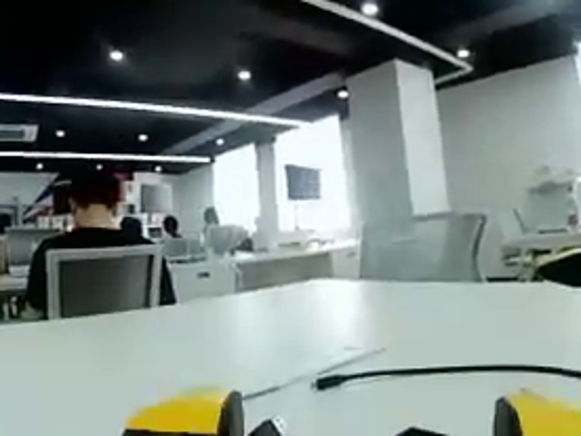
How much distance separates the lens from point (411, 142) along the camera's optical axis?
14.447 ft

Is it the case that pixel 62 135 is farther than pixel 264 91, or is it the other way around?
pixel 62 135

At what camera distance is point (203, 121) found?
606.4cm

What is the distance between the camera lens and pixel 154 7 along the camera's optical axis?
333.6cm

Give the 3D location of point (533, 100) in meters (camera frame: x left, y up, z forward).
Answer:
(-2.734, 1.324, 4.383)

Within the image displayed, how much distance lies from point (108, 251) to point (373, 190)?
3585 mm

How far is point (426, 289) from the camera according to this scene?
2.914 ft

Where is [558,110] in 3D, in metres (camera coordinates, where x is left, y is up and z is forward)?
(-2.930, 1.162, 4.156)

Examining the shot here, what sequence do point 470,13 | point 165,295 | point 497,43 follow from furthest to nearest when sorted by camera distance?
point 497,43 > point 470,13 > point 165,295

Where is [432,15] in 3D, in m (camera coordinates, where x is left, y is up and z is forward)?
(-1.286, 1.884, 3.692)

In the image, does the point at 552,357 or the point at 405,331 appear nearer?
the point at 552,357

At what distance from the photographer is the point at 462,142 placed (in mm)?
5031

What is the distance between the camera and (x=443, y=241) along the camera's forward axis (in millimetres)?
1999

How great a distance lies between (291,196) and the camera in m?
3.794

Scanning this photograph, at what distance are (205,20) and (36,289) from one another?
120.38 inches

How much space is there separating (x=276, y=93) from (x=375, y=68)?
4.585ft

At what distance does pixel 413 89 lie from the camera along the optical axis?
4532mm

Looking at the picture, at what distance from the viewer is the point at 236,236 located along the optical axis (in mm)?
3405

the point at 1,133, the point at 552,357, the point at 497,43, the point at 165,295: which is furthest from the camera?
the point at 1,133

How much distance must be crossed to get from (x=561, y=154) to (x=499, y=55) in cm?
135.8

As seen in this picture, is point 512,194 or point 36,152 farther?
point 36,152

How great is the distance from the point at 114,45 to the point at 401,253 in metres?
3.393

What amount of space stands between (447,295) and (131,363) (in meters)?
0.564
